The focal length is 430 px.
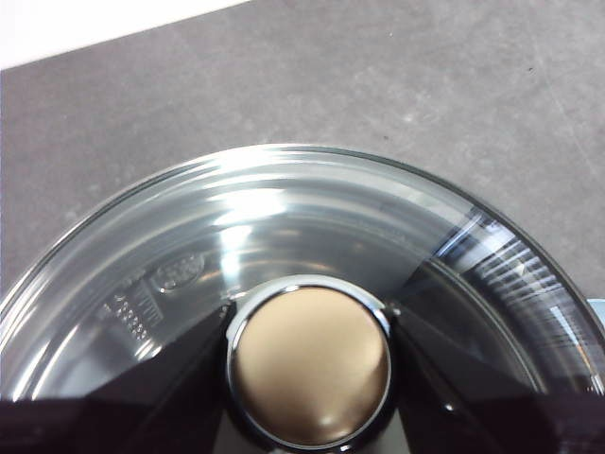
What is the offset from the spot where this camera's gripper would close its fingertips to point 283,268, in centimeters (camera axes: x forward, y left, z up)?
(5.1, 1.1, 0.9)

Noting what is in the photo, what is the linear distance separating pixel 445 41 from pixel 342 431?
1.826 ft

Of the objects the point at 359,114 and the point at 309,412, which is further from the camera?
the point at 359,114

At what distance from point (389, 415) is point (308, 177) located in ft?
0.353

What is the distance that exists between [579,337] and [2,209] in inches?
16.81

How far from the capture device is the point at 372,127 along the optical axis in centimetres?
44.6

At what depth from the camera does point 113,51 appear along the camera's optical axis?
0.501m

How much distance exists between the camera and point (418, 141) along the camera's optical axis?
1.437ft

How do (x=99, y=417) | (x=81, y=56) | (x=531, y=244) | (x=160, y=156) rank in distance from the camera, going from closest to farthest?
1. (x=99, y=417)
2. (x=531, y=244)
3. (x=160, y=156)
4. (x=81, y=56)

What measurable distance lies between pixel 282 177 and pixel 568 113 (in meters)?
0.430

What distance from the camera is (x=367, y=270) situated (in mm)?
181

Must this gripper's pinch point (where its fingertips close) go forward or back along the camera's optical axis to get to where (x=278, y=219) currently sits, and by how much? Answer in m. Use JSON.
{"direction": "forward", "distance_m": 0.051}

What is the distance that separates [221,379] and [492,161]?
0.394 meters

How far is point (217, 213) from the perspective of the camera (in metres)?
0.180

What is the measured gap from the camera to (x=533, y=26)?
0.574 meters

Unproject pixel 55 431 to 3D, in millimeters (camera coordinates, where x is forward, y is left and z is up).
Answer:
(52, 31, -25)

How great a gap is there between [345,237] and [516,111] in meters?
0.381

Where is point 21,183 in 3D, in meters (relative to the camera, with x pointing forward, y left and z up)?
(0.388, 0.259, 0.039)

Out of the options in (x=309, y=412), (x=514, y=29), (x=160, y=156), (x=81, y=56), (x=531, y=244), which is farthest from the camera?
(x=514, y=29)

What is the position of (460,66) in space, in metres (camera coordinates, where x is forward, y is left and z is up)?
(0.515, -0.181, 0.192)

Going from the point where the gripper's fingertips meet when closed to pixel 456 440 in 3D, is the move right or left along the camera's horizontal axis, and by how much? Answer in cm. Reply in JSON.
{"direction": "right", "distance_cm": 2.7}

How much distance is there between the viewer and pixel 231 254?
7.18 inches

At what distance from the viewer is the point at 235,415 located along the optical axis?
98 mm

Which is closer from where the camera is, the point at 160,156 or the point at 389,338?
the point at 389,338

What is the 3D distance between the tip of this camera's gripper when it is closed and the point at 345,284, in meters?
0.028

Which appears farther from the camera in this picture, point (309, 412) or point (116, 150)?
point (116, 150)

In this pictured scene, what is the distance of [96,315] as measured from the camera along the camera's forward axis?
0.166 m
